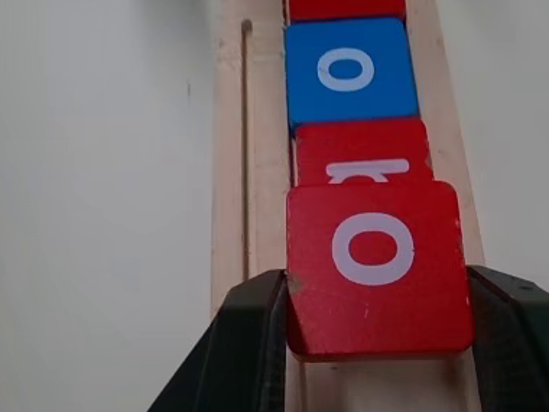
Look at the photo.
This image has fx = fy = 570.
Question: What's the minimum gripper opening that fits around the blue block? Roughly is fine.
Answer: Approximately 3 centimeters

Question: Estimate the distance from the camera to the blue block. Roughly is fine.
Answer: Approximately 13 centimeters

